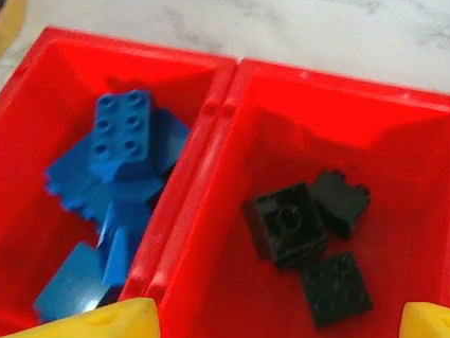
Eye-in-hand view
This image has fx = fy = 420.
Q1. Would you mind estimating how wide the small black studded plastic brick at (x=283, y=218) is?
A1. About 3.5 cm.

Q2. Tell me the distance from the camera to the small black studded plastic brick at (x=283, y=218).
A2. About 20.8 cm.

